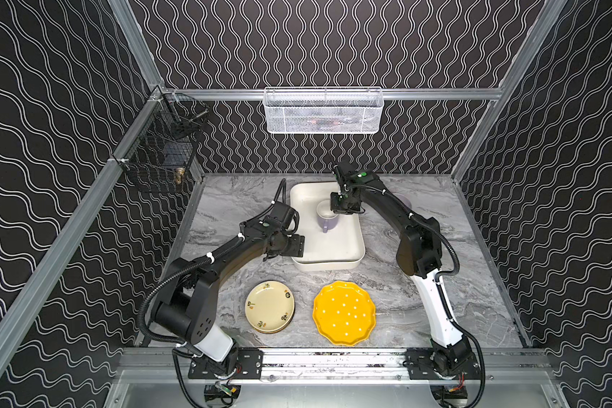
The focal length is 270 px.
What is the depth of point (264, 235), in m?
0.622
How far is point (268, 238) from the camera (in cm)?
63.3
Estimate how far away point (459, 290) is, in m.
0.895
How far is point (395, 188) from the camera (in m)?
1.183
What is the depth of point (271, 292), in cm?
86.4
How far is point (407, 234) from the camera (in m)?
0.587
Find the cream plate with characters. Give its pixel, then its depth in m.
(268, 299), 0.855 m
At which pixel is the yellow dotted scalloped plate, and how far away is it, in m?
(346, 304), 0.859 m
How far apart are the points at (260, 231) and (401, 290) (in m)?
0.540
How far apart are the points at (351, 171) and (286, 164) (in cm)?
49.0
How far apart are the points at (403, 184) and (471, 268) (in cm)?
42.8
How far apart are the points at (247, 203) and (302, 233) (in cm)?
27.9
